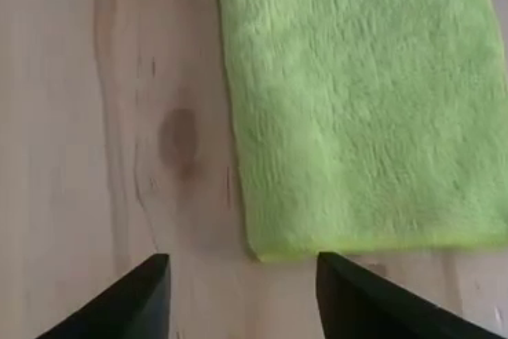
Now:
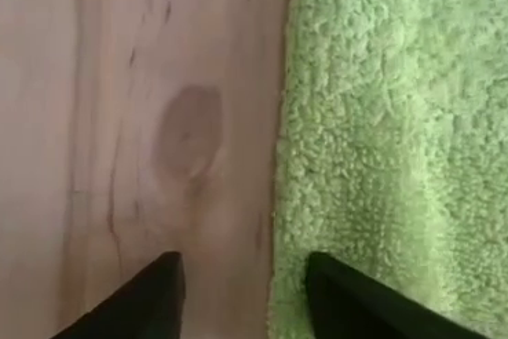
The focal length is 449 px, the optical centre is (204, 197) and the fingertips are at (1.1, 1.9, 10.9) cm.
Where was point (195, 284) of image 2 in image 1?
[196, 226]
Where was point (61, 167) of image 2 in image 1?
[104, 169]
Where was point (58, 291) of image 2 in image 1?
[112, 242]
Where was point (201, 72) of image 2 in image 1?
[180, 101]
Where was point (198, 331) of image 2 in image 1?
[200, 253]
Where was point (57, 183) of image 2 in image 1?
[102, 179]
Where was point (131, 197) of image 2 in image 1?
[149, 179]
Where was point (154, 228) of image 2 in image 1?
[166, 195]
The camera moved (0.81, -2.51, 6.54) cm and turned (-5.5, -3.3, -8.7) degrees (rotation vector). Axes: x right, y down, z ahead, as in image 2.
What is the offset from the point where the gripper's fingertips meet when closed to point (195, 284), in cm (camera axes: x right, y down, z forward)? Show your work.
Same point in image 1: (196, 226)
Lens distortion: small
Corrected for the turn = (196, 226) rotated by (5.5, 3.3, 8.7) degrees = (221, 183)
Disparity in y = 183 − 284 = -101 px
Pixels from centre = 183 − 197 = -14 px
Depth = (focal length × move down − pixels from centre × move ahead) / disparity = (449 × (-2.51) − (-14) × 6.54) / (-101) = (-1126.99 − (-91.56)) / (-101) = -1035.43 / (-101) = 10.3 cm
Right of the camera = (x − centre x) × depth / focal length = (195 − 204) × 10.3 / 449 = -0.2 cm
Down from the camera = (y − centre y) × depth / focal length = (284 − 197) × 10.3 / 449 = 2.0 cm
From the fingertips = (right, down, depth) − fingertips = (-0.2, 2.0, 10.3) − (1.1, 1.9, 10.9) = (-1.3, 0.1, -0.6) cm
Would closing now pinch that exact spot? yes
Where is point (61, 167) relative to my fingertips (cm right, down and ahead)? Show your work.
Same point in image 1: (104, 169)
Lens distortion: small
Corrected for the turn = (104, 169) rotated by (5.5, 3.3, 8.7) degrees = (138, 113)
Disparity in x = 138 − 61 = 77 px
Pixels from centre = 138 − 204 = -66 px
Depth = (focal length × move right − pixels from centre × move ahead) / disparity = (449 × 0.81 − (-66) × 6.54) / 77 = (363.69 − (-431.64)) / 77 = 795.33 / 77 = 10.3 cm
Right of the camera = (x − centre x) × depth / focal length = (61 − 204) × 10.3 / 449 = -3.3 cm
Down from the camera = (y − centre y) × depth / focal length = (167 − 197) × 10.3 / 449 = -0.7 cm
From the fingertips = (right, down, depth) − fingertips = (-3.3, -0.7, 10.3) − (1.1, 1.9, 10.9) = (-4.4, -2.6, -0.6) cm
Would closing now pinch that exact spot? no
